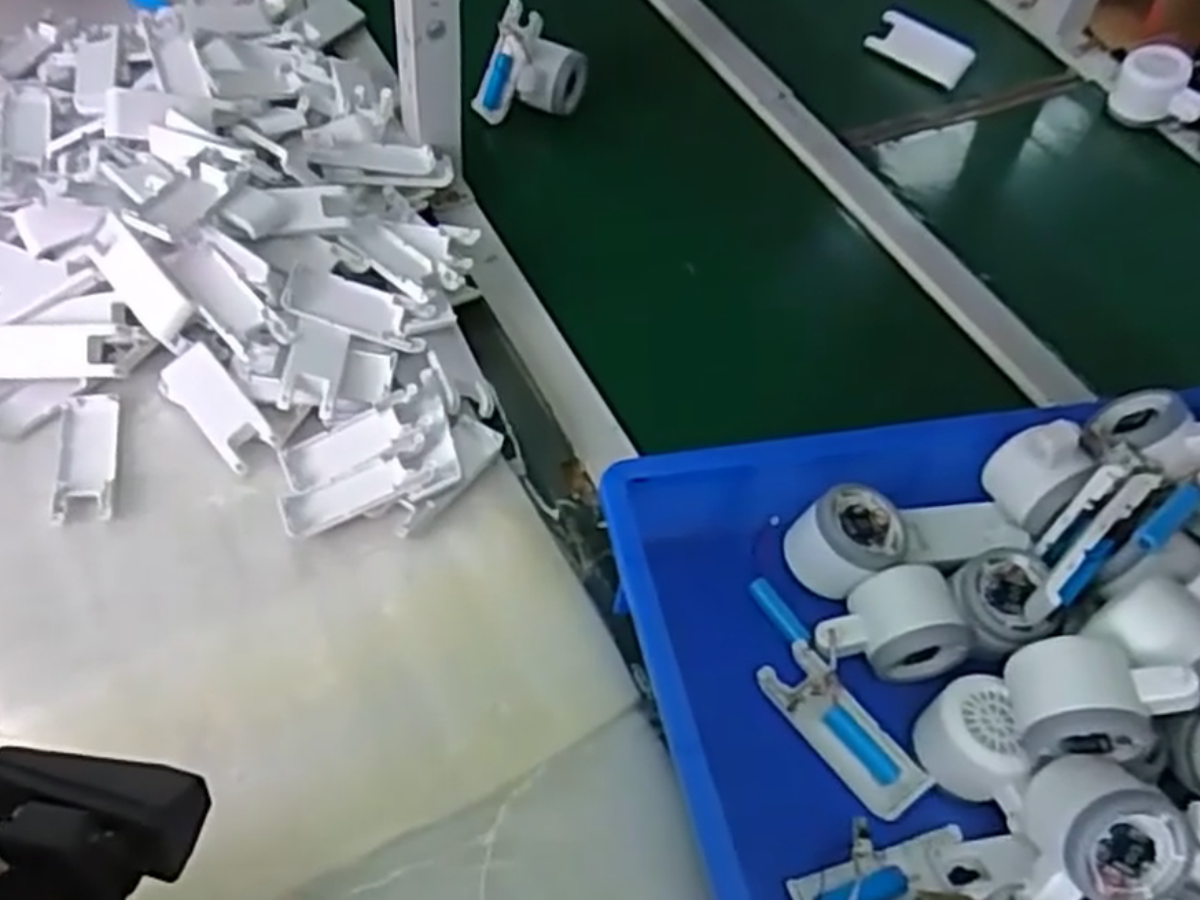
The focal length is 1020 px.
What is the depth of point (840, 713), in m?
0.595
